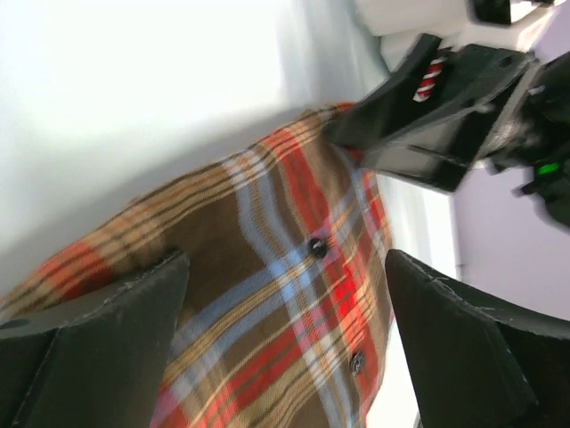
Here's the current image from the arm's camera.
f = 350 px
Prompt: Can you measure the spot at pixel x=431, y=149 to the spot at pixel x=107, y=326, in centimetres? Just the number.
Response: 21.9

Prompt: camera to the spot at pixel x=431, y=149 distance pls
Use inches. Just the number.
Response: 9.2

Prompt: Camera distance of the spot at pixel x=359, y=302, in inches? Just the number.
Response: 8.8

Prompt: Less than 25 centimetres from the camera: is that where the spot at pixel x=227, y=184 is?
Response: yes

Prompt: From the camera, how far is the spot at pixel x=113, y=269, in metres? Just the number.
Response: 0.104

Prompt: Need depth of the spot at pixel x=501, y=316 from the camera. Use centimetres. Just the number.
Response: 7.6

